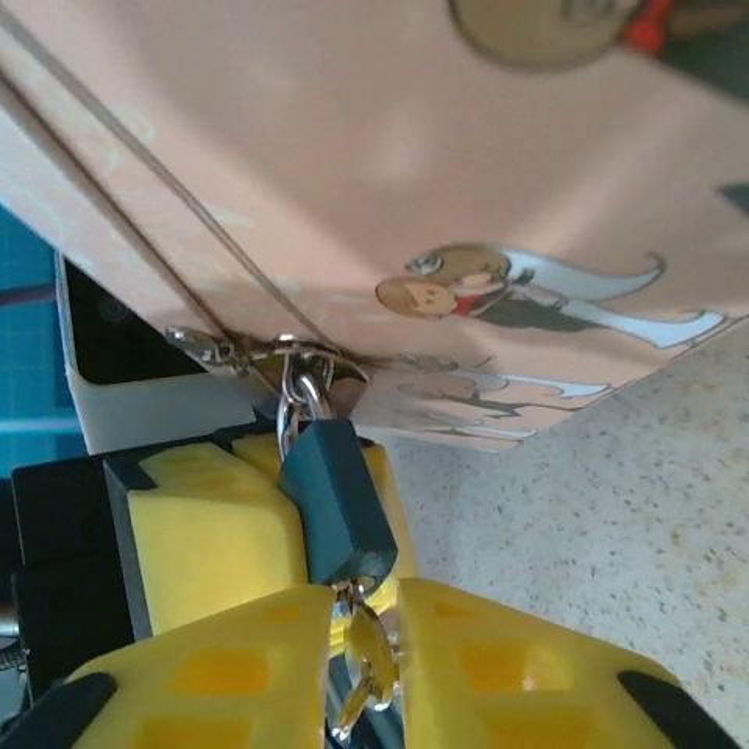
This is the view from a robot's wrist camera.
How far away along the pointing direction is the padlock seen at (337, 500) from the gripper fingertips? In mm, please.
about 6 mm
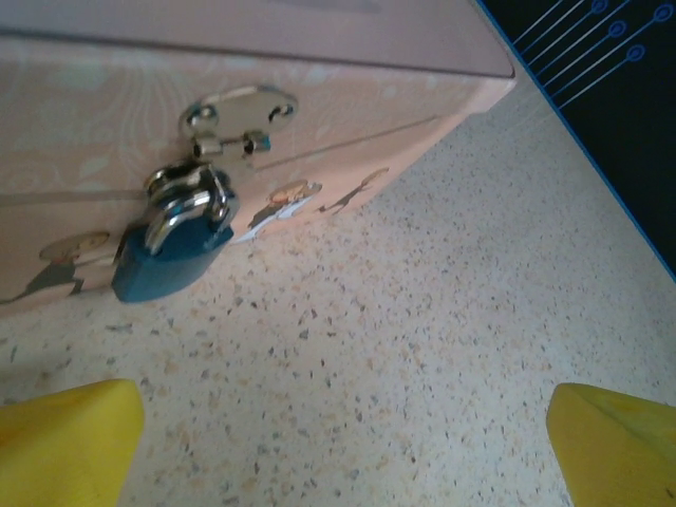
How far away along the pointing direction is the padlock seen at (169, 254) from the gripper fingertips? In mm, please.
about 12 mm
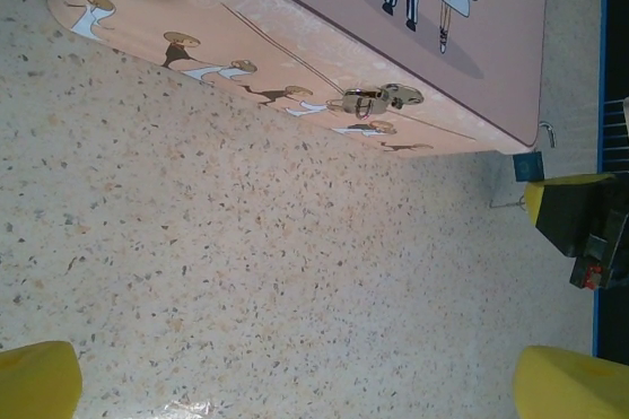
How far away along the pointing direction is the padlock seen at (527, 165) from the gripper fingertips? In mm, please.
about 279 mm
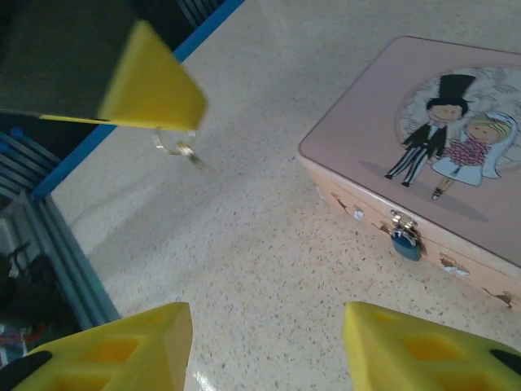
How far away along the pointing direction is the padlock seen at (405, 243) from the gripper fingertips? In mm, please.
about 160 mm
